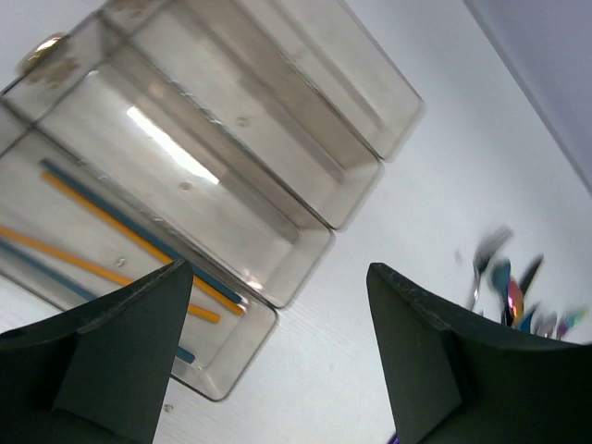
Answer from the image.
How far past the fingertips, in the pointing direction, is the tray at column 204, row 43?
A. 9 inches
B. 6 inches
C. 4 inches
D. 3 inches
A
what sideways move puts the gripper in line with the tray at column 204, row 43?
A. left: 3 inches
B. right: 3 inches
A
